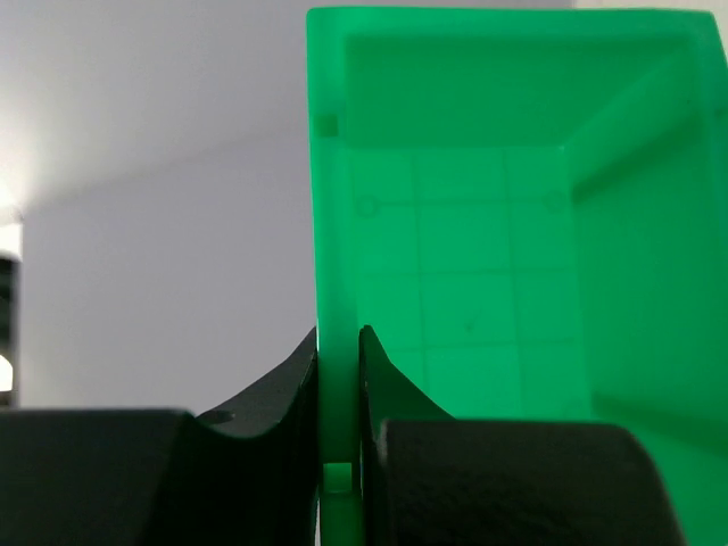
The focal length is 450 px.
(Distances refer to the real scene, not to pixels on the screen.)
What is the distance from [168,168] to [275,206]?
0.516 feet

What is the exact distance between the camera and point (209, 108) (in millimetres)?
545

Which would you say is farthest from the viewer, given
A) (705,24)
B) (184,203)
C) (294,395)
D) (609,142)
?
(184,203)

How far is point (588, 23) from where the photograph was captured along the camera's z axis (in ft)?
0.444

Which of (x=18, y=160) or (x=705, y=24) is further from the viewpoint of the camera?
(x=18, y=160)

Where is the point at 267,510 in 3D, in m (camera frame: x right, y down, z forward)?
(-0.014, 0.034, 0.063)

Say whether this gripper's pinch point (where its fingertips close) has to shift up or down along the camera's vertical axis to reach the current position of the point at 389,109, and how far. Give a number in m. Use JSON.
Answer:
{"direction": "up", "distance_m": 0.082}

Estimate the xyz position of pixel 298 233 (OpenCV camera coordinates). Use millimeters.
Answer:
(-87, -57, 607)

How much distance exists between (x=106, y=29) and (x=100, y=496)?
0.488 meters

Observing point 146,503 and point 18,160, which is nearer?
point 146,503

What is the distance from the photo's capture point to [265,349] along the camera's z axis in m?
0.577

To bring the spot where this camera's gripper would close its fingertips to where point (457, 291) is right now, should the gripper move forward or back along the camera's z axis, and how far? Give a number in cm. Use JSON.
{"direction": "forward", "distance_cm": 4.8}

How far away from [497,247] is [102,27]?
41.2 cm

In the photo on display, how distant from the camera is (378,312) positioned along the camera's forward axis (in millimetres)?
194

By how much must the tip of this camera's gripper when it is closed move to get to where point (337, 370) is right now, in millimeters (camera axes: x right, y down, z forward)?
(0, 6, -39)

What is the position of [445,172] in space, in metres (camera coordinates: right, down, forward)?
(0.038, -0.047, 0.203)

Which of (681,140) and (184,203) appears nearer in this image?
(681,140)

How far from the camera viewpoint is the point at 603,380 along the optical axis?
7.37 inches

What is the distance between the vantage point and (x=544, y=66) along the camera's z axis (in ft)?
0.489

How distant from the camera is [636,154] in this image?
0.530ft

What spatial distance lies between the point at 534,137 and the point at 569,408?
121 mm

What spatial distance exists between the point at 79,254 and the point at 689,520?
0.656 meters

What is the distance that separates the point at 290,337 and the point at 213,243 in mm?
165

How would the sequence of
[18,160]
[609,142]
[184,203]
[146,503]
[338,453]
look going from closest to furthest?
[146,503] → [338,453] → [609,142] → [18,160] → [184,203]

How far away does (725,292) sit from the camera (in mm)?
131

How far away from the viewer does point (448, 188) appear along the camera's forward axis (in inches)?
7.95

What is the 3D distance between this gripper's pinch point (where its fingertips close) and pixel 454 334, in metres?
0.065
